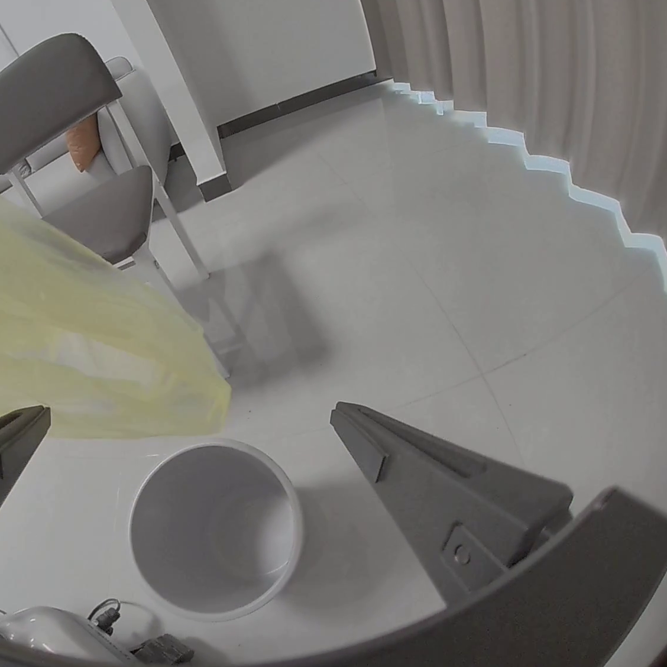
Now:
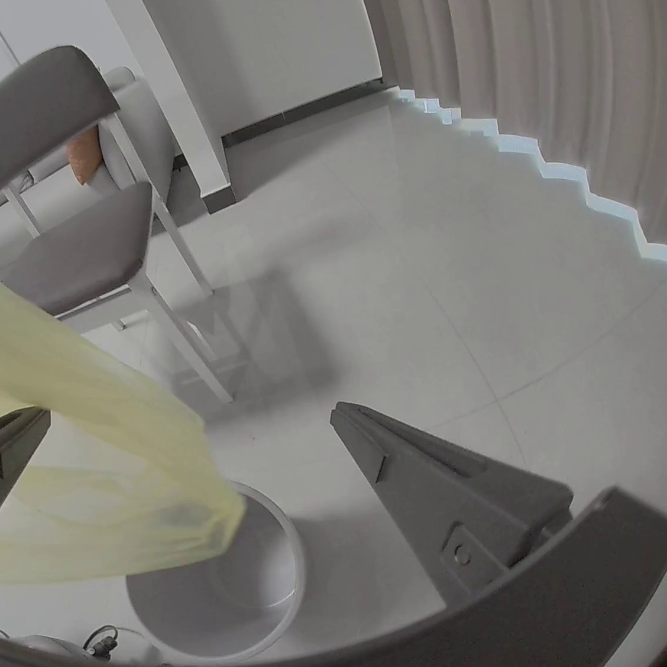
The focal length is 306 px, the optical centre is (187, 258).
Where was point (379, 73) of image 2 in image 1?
[374, 66]
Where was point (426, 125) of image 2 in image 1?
[419, 116]
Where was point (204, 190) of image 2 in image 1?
[200, 178]
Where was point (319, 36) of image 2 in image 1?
[315, 29]
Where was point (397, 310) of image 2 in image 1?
[386, 291]
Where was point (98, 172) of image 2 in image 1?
[96, 159]
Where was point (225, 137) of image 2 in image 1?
[221, 127]
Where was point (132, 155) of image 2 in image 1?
[132, 139]
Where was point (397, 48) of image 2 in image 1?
[392, 43]
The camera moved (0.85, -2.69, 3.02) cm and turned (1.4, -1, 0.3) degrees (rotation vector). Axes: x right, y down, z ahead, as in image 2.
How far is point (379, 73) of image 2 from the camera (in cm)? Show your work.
In image 1: (374, 66)
Lens distortion: too large to triangulate
Depth: about 152.5 cm
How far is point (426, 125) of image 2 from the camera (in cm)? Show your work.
In image 1: (419, 116)
Lens distortion: too large to triangulate
Depth: about 112.6 cm
